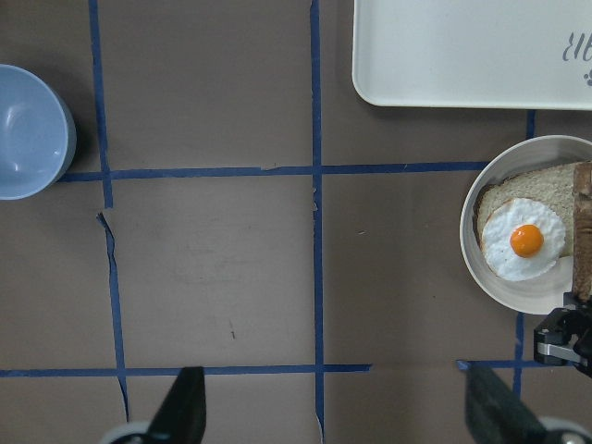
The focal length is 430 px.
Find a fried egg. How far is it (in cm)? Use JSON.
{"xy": [523, 238], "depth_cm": 46.3}
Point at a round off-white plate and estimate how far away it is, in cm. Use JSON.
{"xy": [537, 295], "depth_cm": 49.4}
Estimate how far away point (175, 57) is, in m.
0.472
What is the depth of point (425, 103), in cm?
47.4
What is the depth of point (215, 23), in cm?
46.8
